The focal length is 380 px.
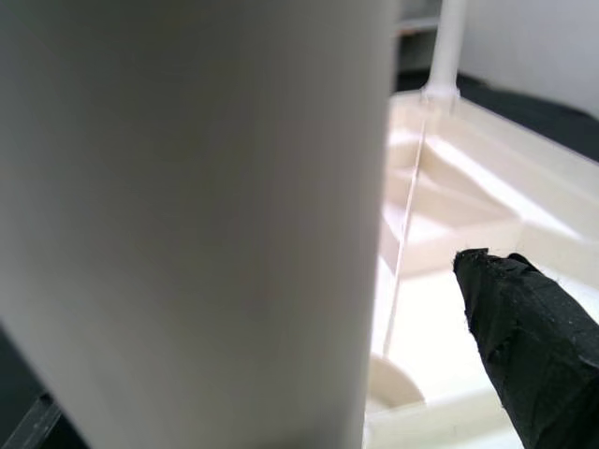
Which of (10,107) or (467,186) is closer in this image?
(10,107)

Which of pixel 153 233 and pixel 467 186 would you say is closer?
pixel 153 233

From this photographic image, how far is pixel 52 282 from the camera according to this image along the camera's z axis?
0.226 ft

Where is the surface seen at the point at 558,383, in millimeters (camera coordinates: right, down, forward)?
(43, 27, 63)

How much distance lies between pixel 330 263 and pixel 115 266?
1.39 inches

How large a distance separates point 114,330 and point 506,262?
0.277 ft

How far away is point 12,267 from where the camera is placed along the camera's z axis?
0.227 feet

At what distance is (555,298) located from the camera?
7.3 centimetres

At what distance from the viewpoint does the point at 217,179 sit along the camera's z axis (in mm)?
48

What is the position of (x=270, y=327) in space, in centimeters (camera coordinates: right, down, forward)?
(-0.5, 1.7, 6.0)

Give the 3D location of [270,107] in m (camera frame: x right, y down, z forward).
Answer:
(-0.004, -0.014, 0.045)

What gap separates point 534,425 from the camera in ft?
0.221

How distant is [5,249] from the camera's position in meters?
0.065

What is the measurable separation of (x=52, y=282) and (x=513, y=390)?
89 mm

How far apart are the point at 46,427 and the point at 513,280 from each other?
4.26 inches

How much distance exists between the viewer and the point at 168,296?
6.4 cm

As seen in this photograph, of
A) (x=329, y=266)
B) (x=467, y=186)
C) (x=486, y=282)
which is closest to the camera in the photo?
(x=329, y=266)

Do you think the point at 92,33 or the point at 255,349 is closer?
the point at 92,33

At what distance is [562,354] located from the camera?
0.207 feet

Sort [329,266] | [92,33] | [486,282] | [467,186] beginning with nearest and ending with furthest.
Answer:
[92,33] < [329,266] < [486,282] < [467,186]

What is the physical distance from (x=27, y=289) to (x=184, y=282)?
0.119 feet

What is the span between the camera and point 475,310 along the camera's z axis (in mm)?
86

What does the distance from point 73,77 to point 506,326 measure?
0.275 ft
